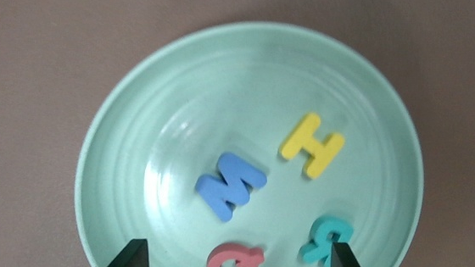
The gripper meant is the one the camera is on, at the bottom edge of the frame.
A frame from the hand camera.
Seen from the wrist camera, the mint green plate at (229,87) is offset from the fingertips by 0.3 in to the left.
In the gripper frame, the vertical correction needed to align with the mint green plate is 3.4 in up.
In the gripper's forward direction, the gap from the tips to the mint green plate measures 1.4 in.
